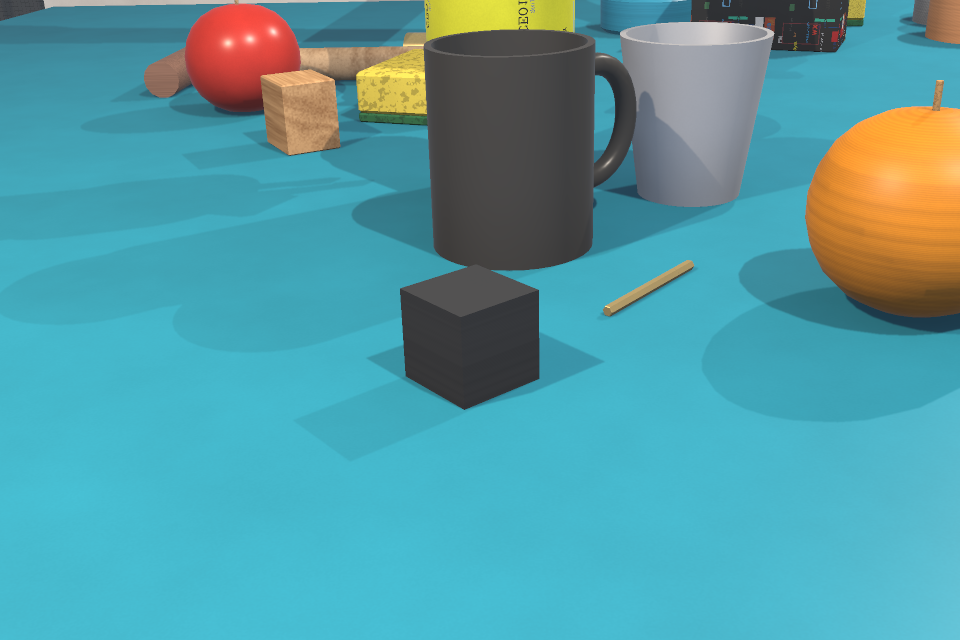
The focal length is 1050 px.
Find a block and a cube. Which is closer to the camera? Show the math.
Block: pixel (300, 111), depth ≈ 61.3 cm
Cube: pixel (470, 334), depth ≈ 32.0 cm
Comparison: 32.0 < 61.3
Answer: cube
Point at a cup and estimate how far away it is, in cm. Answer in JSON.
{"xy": [694, 107], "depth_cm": 48.2}
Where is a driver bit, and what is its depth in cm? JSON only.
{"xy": [647, 288], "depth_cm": 40.6}
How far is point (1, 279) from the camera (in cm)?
44.6
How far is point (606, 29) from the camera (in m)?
1.005
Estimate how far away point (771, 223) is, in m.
0.482
